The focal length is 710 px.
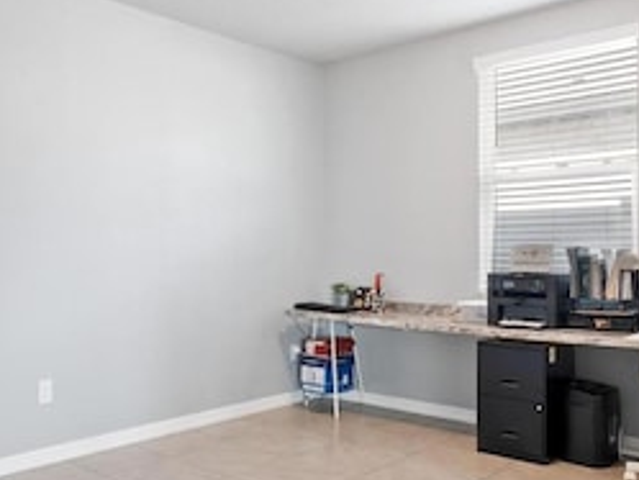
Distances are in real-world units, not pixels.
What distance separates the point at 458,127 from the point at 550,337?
1.64 meters

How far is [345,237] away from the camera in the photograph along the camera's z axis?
5.52m

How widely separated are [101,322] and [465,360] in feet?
7.98

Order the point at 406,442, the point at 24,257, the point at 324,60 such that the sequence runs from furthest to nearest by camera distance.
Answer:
the point at 324,60 > the point at 406,442 > the point at 24,257

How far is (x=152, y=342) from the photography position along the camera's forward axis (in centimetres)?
422

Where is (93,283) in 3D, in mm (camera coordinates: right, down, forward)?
(-1306, 252, 3877)

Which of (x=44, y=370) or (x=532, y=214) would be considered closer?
(x=44, y=370)

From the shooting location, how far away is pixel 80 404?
149 inches

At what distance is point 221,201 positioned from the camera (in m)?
4.78

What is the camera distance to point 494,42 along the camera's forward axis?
4.81 meters

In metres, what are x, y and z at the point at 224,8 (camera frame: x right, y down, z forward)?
(-0.61, -1.40, 4.32)

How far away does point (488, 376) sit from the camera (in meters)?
4.16

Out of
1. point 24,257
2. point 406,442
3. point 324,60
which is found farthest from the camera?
point 324,60

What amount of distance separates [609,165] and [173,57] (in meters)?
2.67

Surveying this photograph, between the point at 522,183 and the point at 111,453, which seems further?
the point at 522,183

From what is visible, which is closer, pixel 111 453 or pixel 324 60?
pixel 111 453

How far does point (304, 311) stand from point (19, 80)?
254cm

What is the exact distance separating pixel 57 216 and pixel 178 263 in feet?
3.12

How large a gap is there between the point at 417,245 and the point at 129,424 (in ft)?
7.65

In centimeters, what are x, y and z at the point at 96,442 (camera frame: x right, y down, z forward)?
(-128, 116, 383)

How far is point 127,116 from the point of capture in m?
4.12

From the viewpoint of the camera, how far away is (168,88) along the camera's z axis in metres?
4.41

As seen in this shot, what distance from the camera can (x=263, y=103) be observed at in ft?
16.9
